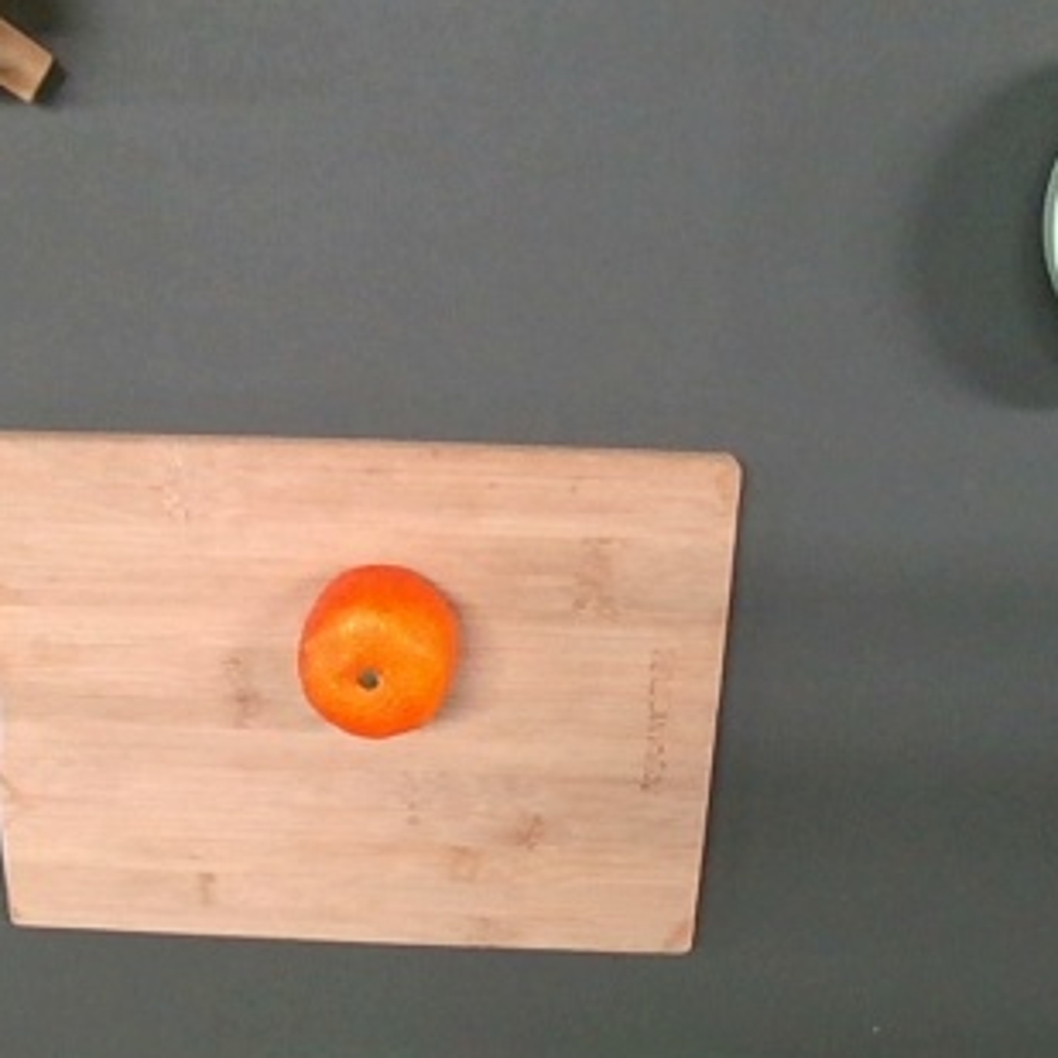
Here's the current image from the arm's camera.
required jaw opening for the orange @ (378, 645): 64 mm
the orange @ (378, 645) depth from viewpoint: 528 mm
